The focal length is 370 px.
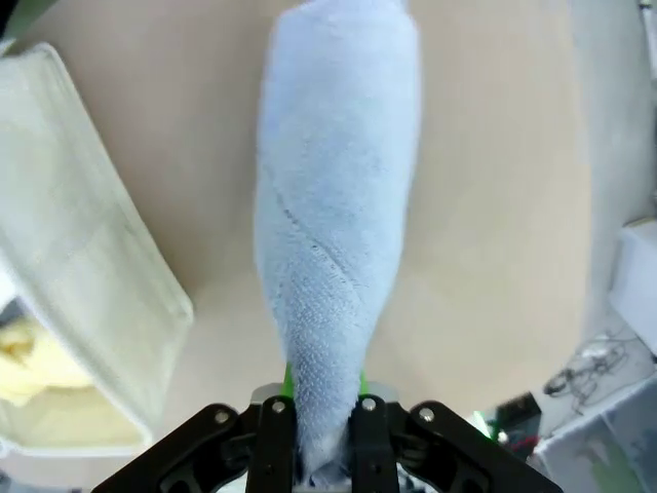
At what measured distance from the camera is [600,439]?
2545 mm

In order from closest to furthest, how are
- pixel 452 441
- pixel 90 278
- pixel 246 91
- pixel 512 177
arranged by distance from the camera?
pixel 452 441
pixel 90 278
pixel 246 91
pixel 512 177

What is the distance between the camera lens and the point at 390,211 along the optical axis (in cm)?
13.9

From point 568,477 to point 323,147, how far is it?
390.5 cm

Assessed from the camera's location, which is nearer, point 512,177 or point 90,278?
point 90,278

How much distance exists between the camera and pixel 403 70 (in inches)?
6.31

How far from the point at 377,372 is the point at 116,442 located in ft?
0.873

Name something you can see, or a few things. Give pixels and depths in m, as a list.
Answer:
- blue towel (335, 225): 0.128 m

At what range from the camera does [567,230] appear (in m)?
0.318

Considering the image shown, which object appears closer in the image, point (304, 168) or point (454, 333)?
point (304, 168)

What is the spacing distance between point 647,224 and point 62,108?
2137 millimetres

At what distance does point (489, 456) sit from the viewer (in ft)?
0.257

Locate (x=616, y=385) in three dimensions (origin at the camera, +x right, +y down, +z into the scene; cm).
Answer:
(231.5, 105.4, 221.5)

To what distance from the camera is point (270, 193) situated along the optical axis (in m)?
0.138

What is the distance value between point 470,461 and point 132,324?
0.216m

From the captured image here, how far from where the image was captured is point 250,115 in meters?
0.241

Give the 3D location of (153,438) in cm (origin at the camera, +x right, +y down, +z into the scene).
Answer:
(-11.5, 12.0, 20.4)

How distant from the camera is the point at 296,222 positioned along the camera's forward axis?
129 mm
